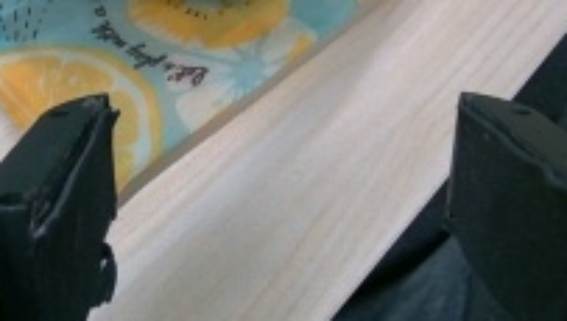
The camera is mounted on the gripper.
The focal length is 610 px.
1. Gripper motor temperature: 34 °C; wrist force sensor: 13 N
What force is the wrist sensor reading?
The wrist force sensor reads 13 N.
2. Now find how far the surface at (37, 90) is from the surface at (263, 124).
approx. 5.9cm
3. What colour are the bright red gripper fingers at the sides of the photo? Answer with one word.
Black
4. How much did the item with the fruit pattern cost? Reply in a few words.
Can't tell from the photo.
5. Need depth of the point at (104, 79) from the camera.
approx. 15.2cm
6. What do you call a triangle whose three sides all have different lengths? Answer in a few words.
A scalene triangle
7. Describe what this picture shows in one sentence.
Two black gripper fingers are open above a pale wooden surface, with a light blue item printed with citrus slices at the upper left and something dark at the lower right.
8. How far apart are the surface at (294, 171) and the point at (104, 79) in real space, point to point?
approx. 5.4cm
